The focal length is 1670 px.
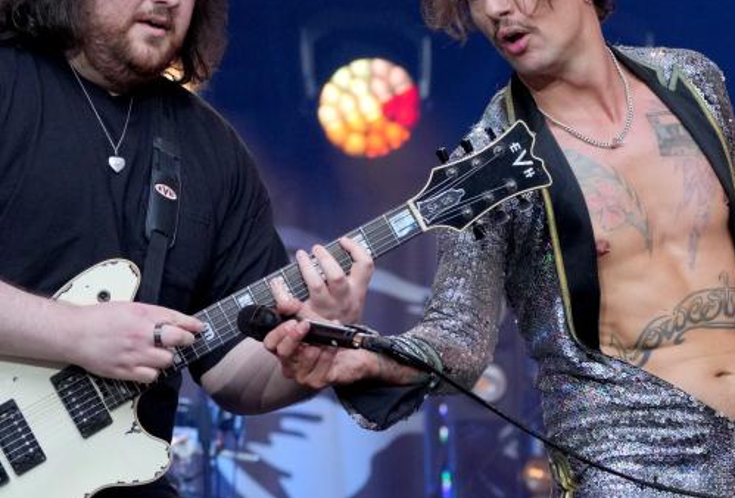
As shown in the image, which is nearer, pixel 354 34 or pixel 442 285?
pixel 442 285

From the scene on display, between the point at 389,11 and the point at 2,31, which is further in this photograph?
the point at 389,11

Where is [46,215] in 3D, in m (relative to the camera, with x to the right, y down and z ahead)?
(-0.61, -0.06, 3.15)

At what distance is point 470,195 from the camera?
134 inches

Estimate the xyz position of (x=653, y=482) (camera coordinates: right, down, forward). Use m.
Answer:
(0.55, 0.45, 3.29)

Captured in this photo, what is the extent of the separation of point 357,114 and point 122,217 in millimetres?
4376

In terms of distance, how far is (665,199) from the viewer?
3.48 m

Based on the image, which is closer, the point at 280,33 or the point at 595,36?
the point at 595,36

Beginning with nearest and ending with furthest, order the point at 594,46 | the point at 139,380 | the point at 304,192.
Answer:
1. the point at 139,380
2. the point at 594,46
3. the point at 304,192

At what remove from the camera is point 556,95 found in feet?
11.8

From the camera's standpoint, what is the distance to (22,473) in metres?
2.99

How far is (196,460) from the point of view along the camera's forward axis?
687 centimetres

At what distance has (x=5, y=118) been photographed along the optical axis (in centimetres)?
319

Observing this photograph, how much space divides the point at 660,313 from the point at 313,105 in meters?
4.33

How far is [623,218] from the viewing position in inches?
135

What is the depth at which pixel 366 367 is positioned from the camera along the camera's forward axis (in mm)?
3159

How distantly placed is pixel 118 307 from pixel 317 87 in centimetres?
462

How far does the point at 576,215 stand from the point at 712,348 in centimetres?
38

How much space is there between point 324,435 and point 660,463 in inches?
164

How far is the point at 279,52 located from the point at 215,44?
3958mm

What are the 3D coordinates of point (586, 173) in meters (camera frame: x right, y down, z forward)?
(0.45, -0.16, 3.48)

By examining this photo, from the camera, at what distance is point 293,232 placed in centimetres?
752

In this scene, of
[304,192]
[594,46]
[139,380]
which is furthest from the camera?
[304,192]
